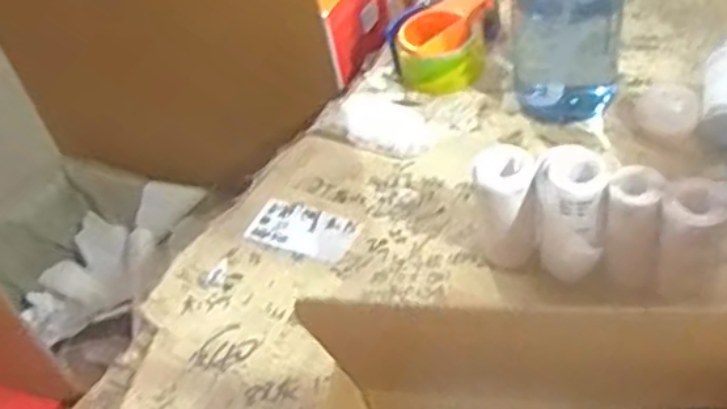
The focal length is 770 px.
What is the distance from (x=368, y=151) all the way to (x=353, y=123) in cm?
5.1

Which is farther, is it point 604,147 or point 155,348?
point 604,147

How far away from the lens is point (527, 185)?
597mm

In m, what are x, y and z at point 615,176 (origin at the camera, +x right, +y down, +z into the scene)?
(0.195, -0.022, 0.576)

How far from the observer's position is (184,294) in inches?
27.59

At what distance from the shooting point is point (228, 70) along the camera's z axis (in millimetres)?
1931

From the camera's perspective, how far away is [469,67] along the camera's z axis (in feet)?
2.741

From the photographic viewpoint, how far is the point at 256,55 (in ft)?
6.334

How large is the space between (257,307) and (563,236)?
0.268 m

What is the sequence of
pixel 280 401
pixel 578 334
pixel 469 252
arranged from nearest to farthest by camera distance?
pixel 578 334, pixel 280 401, pixel 469 252

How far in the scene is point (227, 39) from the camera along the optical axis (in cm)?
188.0

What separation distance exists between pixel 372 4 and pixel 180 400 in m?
0.554

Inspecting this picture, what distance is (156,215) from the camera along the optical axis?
1.200 meters

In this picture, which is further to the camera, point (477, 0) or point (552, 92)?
point (477, 0)

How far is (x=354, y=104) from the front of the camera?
0.867m

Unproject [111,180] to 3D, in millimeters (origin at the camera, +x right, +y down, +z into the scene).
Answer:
(-359, -36, 1225)

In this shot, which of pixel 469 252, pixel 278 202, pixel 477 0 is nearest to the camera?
pixel 469 252

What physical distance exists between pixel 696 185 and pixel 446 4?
0.401m

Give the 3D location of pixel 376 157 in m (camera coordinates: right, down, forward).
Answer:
(0.016, -0.047, 0.790)

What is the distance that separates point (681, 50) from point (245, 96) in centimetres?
132.1

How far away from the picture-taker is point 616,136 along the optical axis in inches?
29.70

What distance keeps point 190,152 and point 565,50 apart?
1.389 meters

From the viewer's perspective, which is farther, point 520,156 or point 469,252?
point 469,252
